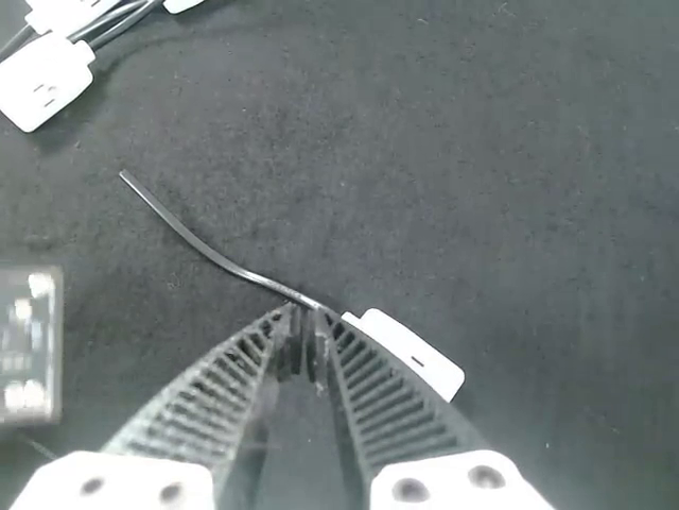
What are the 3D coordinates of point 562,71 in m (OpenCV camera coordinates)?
(0.120, -0.093, 0.254)

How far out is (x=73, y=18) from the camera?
27.7cm

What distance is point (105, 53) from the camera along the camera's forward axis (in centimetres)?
27.4

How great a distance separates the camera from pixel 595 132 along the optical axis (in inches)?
9.49

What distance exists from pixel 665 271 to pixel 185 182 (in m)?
0.230

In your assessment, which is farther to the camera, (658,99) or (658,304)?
(658,99)

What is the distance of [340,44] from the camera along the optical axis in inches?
10.53

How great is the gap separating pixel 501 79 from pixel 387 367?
0.203 m

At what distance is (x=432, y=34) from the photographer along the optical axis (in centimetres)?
26.6

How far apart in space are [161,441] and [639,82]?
0.908 ft

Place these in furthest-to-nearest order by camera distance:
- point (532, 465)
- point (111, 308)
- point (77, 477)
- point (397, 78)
point (397, 78) > point (111, 308) > point (532, 465) > point (77, 477)

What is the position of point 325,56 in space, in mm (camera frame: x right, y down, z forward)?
(-5, -105, 265)

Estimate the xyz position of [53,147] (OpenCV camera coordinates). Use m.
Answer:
(-0.147, -0.053, 0.255)

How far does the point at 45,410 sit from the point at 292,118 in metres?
0.180

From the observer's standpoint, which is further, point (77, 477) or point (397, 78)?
point (397, 78)

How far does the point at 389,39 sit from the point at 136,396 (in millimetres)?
221

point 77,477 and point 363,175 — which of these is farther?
point 363,175

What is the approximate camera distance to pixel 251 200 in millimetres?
239

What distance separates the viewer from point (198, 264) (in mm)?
229

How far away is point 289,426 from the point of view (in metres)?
0.203

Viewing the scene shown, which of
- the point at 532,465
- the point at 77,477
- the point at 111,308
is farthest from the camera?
the point at 111,308

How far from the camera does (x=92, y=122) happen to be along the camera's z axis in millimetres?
259

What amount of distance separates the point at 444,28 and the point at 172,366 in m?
0.225
